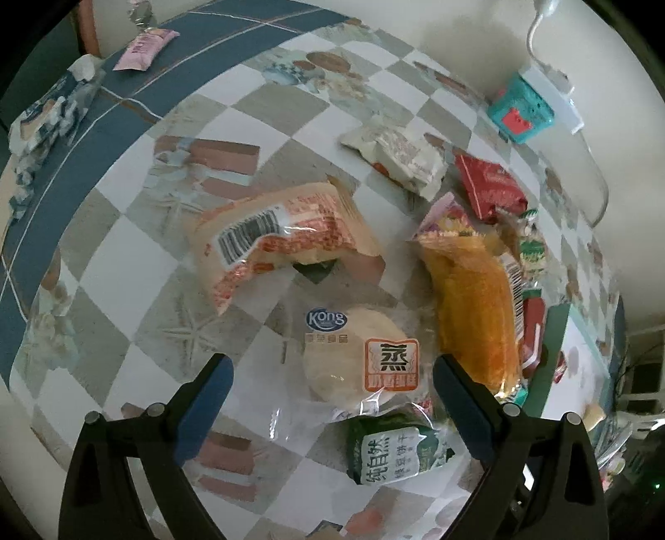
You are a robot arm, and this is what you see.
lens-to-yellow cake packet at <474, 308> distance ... 11.4cm
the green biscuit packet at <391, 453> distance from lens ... 12.4cm
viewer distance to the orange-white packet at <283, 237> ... 11.8cm
